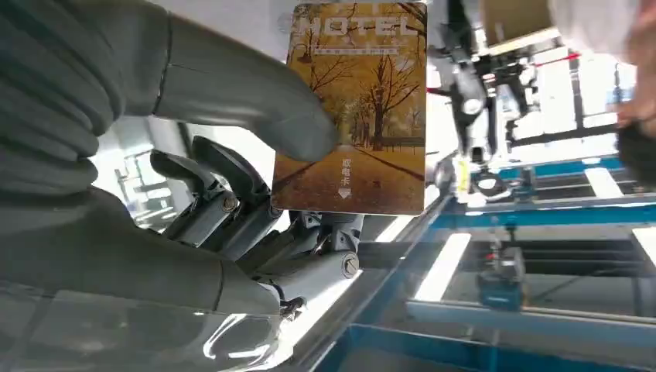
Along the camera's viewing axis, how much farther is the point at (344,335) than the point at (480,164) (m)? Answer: 0.46 metres
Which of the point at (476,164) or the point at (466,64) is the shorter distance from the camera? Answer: the point at (466,64)
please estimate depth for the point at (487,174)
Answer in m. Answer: 2.16 metres
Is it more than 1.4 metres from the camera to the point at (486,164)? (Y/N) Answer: Y
